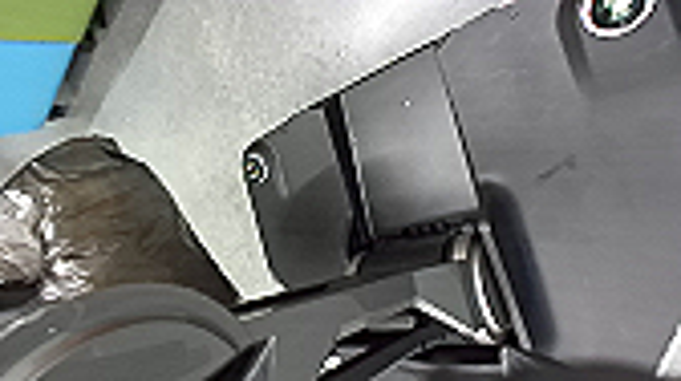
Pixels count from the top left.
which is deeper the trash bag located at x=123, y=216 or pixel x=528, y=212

pixel x=528, y=212

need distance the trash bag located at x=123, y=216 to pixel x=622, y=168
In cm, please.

approximately 48.9 centimeters

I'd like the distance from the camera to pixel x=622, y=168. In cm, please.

approximately 36.2 centimeters

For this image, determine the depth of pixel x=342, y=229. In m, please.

approximately 0.573 meters

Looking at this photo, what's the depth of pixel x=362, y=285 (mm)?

approximately 326 millimeters

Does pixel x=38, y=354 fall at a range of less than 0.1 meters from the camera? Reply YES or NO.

NO

